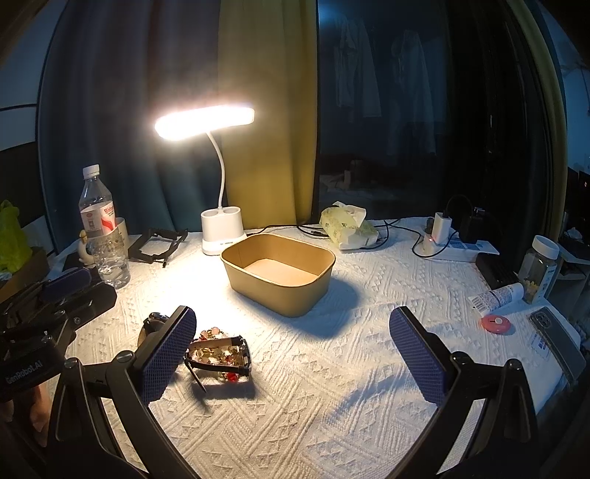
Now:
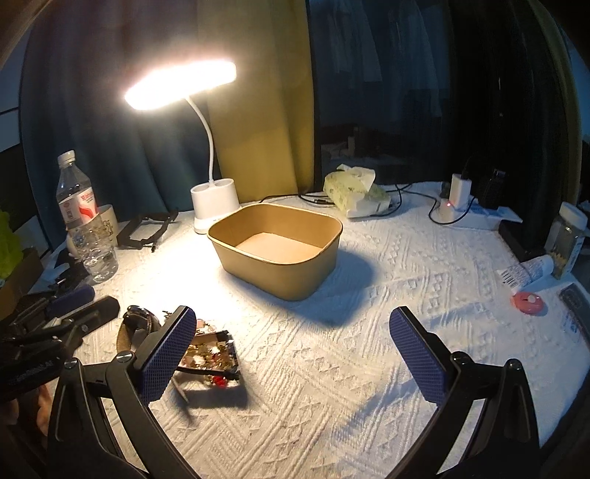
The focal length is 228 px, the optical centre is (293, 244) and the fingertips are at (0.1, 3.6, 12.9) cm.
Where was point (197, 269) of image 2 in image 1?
[207, 286]
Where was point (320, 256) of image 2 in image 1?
[316, 281]
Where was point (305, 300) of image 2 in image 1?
[301, 317]
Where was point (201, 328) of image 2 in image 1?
[216, 334]
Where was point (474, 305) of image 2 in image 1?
[443, 325]
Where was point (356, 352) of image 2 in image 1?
[342, 358]
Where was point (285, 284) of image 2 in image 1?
[286, 303]
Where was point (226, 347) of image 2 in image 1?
[239, 350]
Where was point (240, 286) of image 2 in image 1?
[247, 303]
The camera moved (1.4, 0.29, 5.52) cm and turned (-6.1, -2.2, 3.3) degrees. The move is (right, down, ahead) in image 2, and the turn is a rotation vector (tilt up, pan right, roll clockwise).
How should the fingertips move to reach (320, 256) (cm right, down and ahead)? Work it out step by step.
Match in image 1: (316, 281)
Lens distortion: small
Without the rotation = (316, 281) rotated by (6.1, 2.2, -3.3) degrees = (326, 255)
Shift in x = 326 - 320 = 6 px, too small to triangulate
Estimated depth ≈ 21.7 cm
Right of the camera = (x - centre x) · depth / focal length = (320 - 293) · 21.7 / 228 = 2.6 cm
Down from the camera = (y - centre y) · depth / focal length = (256 - 244) · 21.7 / 228 = 1.1 cm
From the fingertips = (right, down, depth) - fingertips = (2.6, 1.1, 21.7) - (0.1, 3.6, 12.9) = (2.5, -2.5, 8.8) cm
Between the fingers? no
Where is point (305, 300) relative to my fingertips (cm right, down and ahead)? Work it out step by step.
Match in image 1: (301, 317)
Lens distortion: too large to triangulate
Estimated depth ≈ 23.9 cm
Right of the camera = (x - centre x) · depth / focal length = (305 - 293) · 23.9 / 228 = 1.3 cm
Down from the camera = (y - centre y) · depth / focal length = (300 - 244) · 23.9 / 228 = 5.9 cm
From the fingertips = (right, down, depth) - fingertips = (1.3, 5.9, 23.9) - (0.1, 3.6, 12.9) = (1.2, 2.3, 11.0) cm
Between the fingers? no
